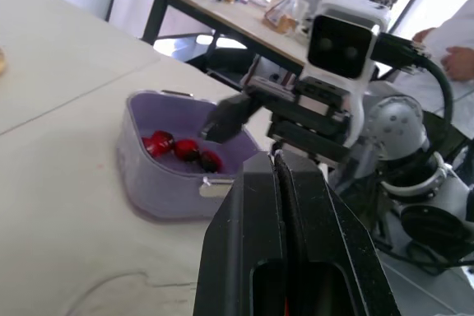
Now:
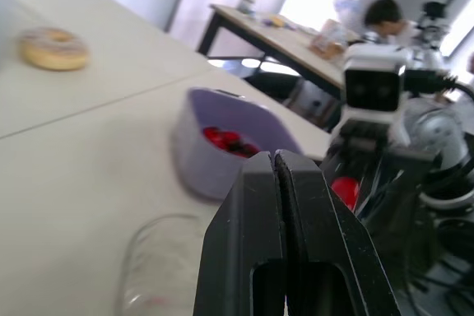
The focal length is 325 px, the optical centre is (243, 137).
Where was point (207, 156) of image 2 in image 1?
[155, 178]
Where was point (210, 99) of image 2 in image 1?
[156, 103]
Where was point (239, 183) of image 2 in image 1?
on the gripper
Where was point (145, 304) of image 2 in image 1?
out of view
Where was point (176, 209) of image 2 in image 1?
[127, 238]
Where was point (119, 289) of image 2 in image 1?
out of view
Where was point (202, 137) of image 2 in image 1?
[146, 157]
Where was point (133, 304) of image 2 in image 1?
out of view
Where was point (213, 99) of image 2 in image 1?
[159, 102]
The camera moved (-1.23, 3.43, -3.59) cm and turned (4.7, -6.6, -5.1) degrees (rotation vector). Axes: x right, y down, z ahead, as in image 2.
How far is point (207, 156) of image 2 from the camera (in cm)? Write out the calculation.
Match in image 1: (155, 178)
Lens distortion: small
With the camera's turn undone = (155, 178) rotated by (-4.7, 6.6, 5.1) degrees = (189, 198)
Parallax in y = 198 − 156 = 42 px
Pixels from centre = 198 − 137 = 61 px
Depth = (focal length × move down − pixels from centre × move ahead) / parallax = (325 × 3.43 − 61 × (-3.59)) / 42 = (1114.75 − (-218.99)) / 42 = 1333.74 / 42 = 31.8 cm
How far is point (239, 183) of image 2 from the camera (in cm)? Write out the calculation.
Match in image 1: it moves with the camera, so can't triangulate
Depth by eye ≈ 7.3 cm
